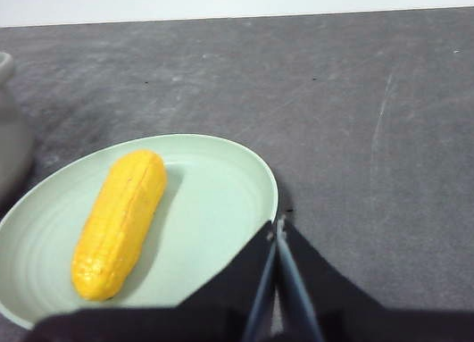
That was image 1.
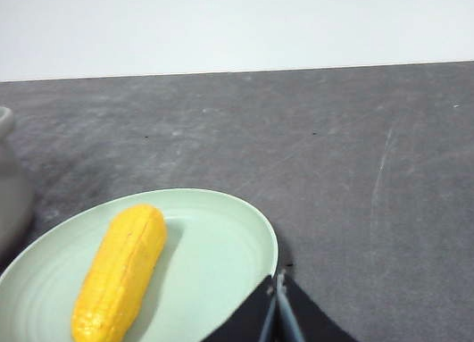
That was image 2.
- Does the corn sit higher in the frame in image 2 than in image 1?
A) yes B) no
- B) no
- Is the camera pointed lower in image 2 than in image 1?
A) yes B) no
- B) no
